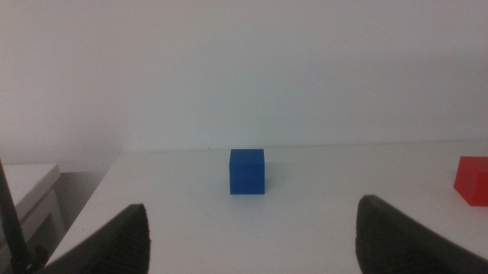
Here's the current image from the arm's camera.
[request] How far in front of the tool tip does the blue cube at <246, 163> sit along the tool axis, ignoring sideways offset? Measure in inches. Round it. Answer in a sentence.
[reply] Ignoring sideways offset, the blue cube at <246, 163> is ahead of the fingertips along the gripper's pointing direction by 13 in.
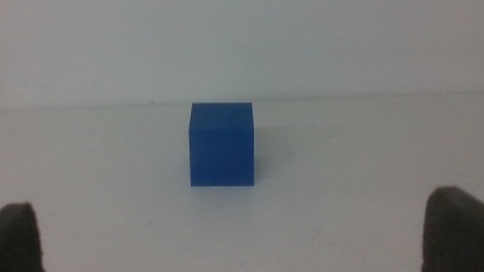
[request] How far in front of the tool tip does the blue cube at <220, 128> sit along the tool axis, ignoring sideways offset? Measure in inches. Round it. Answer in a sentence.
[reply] Ignoring sideways offset, the blue cube at <220, 128> is ahead of the fingertips along the gripper's pointing direction by 13 in.
